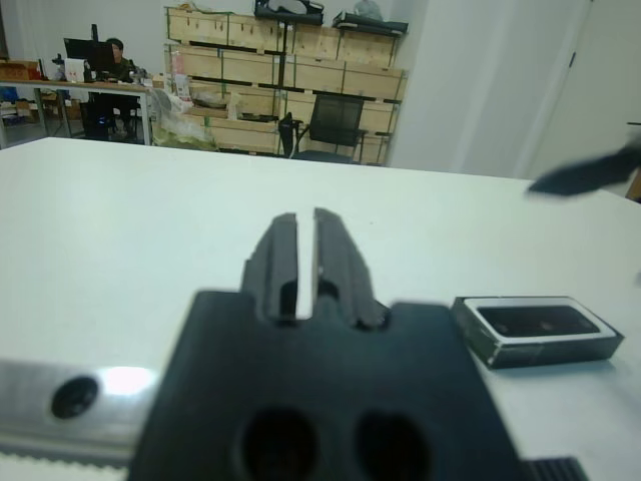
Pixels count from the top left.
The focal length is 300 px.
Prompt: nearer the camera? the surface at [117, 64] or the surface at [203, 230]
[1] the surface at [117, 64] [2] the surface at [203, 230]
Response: [2]

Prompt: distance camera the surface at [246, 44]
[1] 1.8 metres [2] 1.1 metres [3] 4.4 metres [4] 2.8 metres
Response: [4]

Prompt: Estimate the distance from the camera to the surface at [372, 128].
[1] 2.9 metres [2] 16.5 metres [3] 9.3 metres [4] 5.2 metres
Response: [1]

